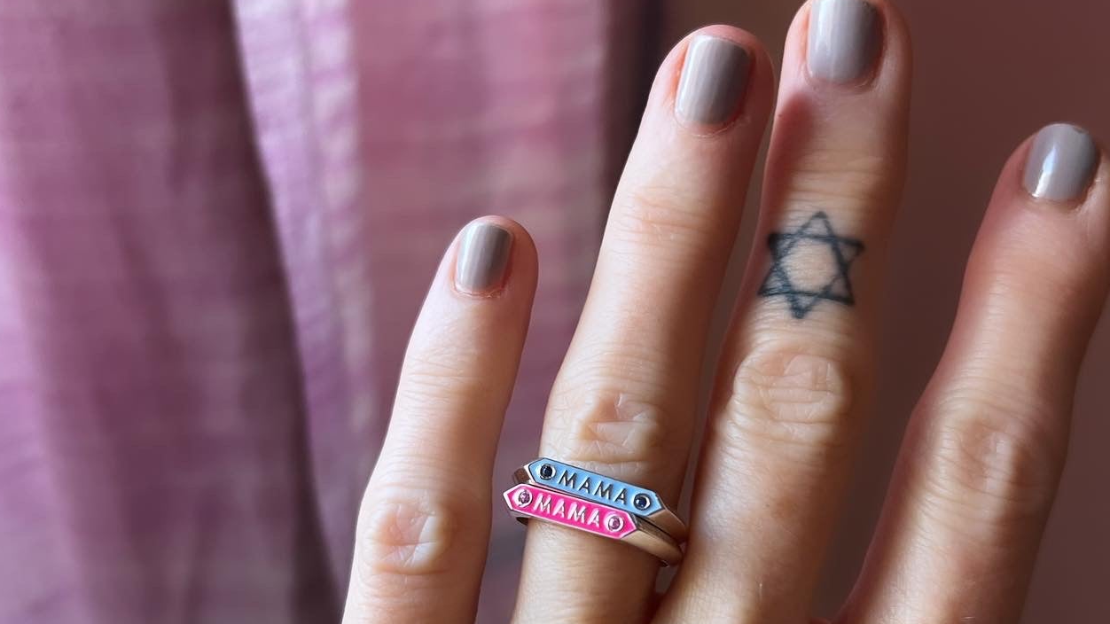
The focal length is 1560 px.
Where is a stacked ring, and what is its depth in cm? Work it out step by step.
Position in the image: (597, 507)
Endpoints: (514, 479), (684, 536)
Apparent size = sqrt((684 - 514)^2 + (536 - 479)^2) = 179 px
Actual size ≈ 2.1 cm
Distance = focal length * actual size / apparent size = 1560 * 2.1 / 179 = 18.3 cm
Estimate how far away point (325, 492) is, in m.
0.245
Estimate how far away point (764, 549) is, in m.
0.183
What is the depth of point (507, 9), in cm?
21.5
